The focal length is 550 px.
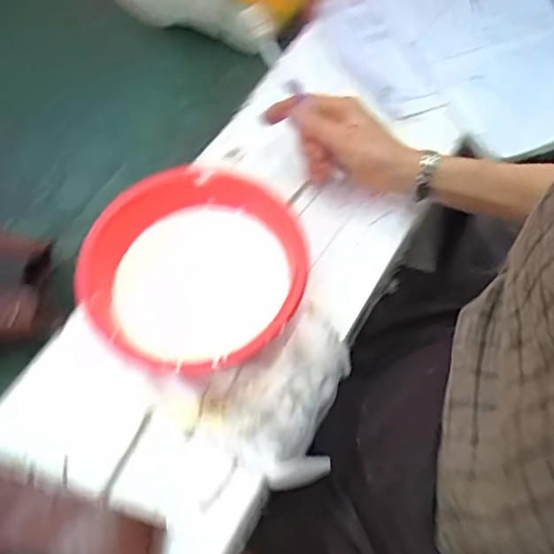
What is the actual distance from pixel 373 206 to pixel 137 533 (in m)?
0.38

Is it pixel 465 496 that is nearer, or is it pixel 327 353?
pixel 465 496

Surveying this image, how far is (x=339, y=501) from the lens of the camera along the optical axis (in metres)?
0.50

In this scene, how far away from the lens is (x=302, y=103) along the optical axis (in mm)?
551

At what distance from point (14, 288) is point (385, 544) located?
0.41 meters

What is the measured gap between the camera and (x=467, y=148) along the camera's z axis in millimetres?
612

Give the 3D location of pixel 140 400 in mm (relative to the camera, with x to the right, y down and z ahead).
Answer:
(-138, 125, 560)

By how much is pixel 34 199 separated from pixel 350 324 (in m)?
0.40

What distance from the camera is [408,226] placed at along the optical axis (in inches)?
22.19

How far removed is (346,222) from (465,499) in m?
0.33

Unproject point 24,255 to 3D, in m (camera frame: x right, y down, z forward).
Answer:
(-0.253, -0.022, 0.555)

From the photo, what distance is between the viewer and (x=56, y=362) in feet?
1.74

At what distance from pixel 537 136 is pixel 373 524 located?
437 millimetres

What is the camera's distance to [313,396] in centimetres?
49.7

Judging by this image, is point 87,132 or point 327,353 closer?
point 327,353

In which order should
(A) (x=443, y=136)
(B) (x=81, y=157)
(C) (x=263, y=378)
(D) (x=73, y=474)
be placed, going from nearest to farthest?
1. (C) (x=263, y=378)
2. (D) (x=73, y=474)
3. (A) (x=443, y=136)
4. (B) (x=81, y=157)

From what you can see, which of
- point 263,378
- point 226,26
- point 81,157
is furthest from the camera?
point 226,26

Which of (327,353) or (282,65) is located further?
(282,65)

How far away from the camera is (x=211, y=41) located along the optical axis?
752mm

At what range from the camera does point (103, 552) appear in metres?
0.39

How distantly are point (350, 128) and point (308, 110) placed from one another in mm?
54

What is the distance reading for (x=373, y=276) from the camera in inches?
21.27

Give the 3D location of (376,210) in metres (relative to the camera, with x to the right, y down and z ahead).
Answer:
(0.104, -0.070, 0.577)
